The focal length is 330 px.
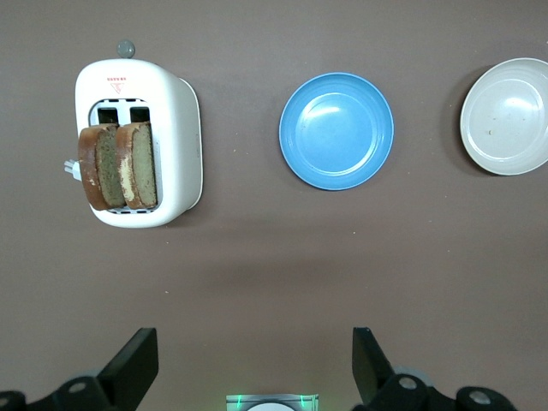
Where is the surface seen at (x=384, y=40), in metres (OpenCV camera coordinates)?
(0.185, -0.288, 0.563)

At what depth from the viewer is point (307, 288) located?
651 mm

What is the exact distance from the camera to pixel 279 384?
27.34 inches

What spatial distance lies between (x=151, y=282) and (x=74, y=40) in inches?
17.45

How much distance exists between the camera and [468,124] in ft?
1.92

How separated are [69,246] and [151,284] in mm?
167

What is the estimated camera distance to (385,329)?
0.67 meters

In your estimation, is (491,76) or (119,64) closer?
(119,64)

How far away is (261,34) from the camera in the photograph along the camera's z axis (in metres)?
0.56

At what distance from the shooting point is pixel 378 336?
677mm

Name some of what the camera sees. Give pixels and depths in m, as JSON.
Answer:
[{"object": "beige plate", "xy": [504, 116], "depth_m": 0.587}, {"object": "white toaster", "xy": [176, 129], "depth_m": 0.442}, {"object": "blue plate", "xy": [336, 131], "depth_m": 0.584}]

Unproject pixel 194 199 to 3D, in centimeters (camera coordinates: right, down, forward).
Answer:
(-13.9, -1.6, 56.0)

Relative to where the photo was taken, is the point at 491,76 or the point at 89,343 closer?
the point at 491,76

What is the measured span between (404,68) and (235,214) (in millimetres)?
395

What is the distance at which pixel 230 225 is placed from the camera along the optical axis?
621mm

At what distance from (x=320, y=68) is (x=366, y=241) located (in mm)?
327

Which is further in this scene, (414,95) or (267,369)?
(267,369)

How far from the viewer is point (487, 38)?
0.57m
